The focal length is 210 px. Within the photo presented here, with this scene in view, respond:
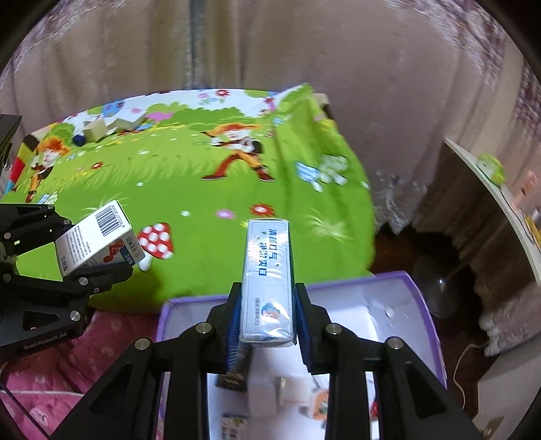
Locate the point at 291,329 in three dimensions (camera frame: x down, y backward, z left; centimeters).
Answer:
(4.4, -8.8, -1.1)

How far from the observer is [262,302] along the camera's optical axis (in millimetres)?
94

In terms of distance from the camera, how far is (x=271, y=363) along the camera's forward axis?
0.739 ft

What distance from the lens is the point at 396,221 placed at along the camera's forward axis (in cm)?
96.9

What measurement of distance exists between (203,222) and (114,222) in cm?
14.7

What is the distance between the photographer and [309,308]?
89 millimetres

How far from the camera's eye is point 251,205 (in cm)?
29.4

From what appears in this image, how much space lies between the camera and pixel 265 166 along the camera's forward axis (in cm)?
36.4

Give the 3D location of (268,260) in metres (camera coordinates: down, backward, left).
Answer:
(0.014, -0.107, -0.001)

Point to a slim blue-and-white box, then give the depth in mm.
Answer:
(268, 281), 100 mm

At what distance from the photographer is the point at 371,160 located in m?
0.692

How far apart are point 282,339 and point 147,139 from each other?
0.524 m

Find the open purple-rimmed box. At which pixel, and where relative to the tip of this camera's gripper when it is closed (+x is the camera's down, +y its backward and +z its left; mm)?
(389, 281), offset (29, -113, -165)

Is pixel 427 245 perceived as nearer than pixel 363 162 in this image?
No

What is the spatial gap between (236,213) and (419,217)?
1207 mm

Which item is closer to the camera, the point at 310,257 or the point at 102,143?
the point at 310,257

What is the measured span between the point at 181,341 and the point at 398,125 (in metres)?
0.819

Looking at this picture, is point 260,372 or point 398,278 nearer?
point 260,372

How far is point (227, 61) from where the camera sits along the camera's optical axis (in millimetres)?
467
